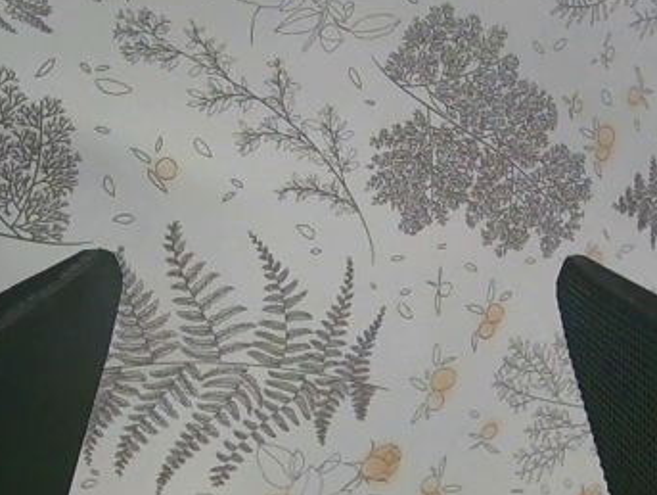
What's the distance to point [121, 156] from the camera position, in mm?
It's about 243 mm away.

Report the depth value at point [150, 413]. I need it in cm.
That's 27.3 cm.

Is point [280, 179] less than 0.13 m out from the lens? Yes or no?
No

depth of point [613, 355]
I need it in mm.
Looks like 122 mm.

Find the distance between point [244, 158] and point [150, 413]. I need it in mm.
It comes to 96 mm.

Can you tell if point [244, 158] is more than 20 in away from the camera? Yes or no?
No

